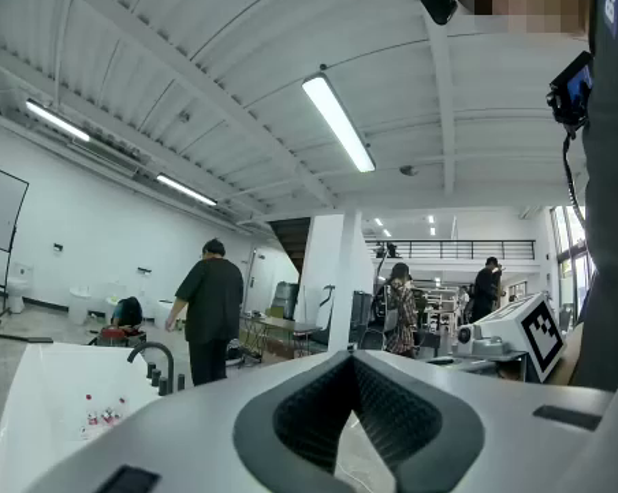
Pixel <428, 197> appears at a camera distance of 9.0 feet.
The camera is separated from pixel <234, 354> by 9.3 feet.
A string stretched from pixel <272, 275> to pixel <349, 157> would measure 15.0 feet.
